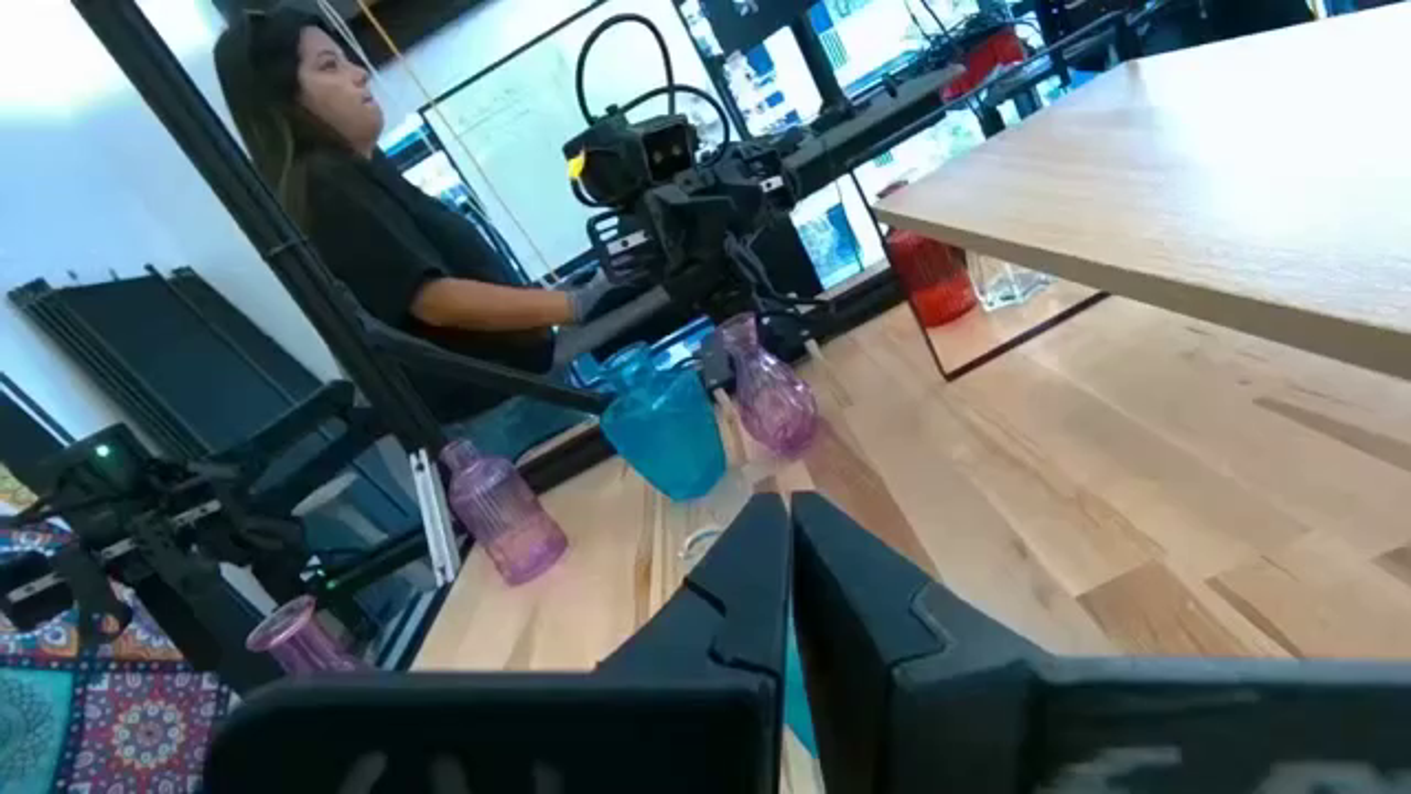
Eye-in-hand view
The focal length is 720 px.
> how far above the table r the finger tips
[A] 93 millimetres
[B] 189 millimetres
B
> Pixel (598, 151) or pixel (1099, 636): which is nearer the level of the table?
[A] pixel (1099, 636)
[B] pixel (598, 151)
A
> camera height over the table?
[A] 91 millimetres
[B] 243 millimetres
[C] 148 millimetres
B
